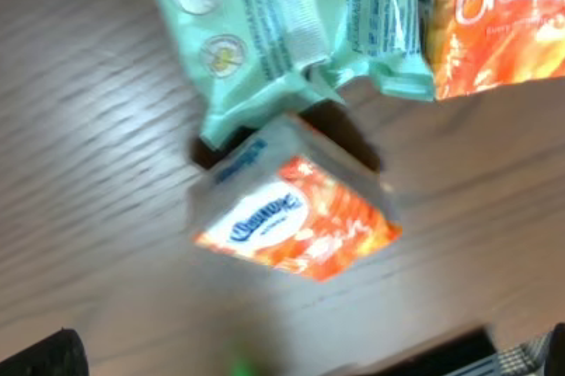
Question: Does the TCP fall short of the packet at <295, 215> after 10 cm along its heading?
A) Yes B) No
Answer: B

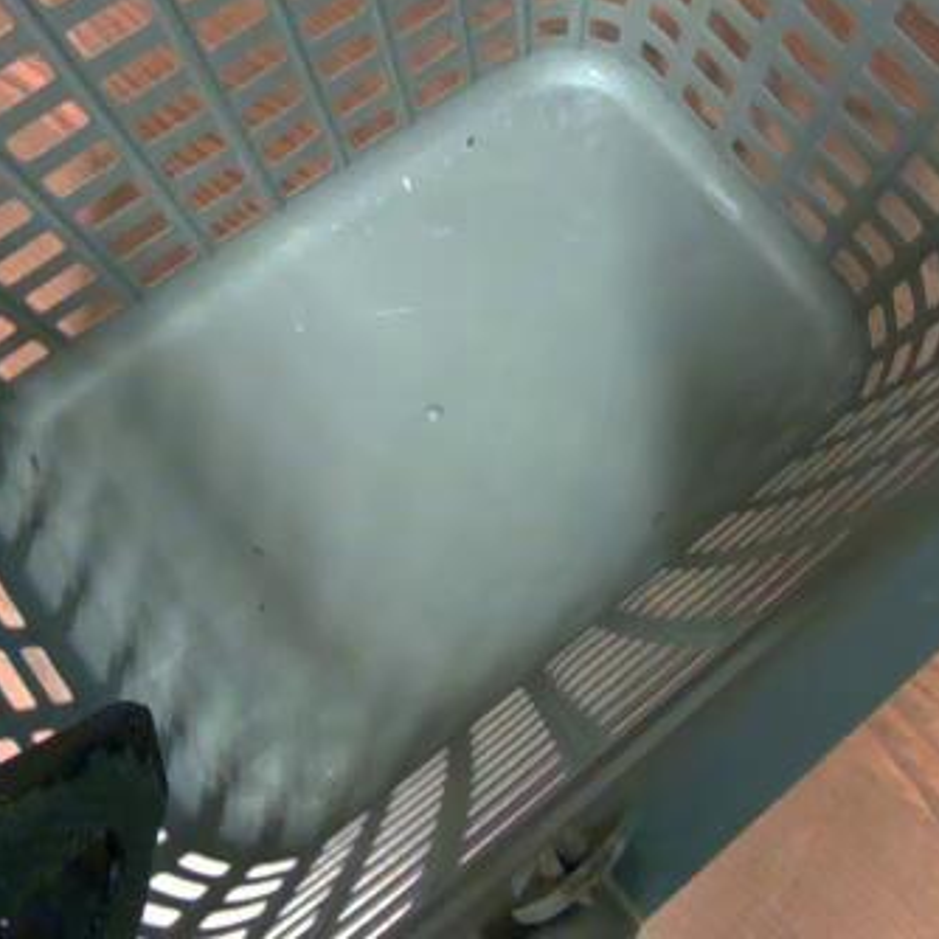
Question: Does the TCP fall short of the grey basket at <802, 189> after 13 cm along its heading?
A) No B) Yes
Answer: B

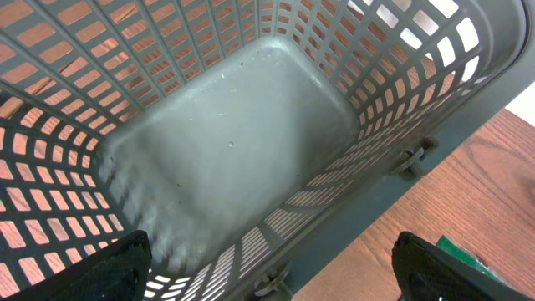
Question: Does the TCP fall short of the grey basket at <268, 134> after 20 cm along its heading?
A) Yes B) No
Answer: A

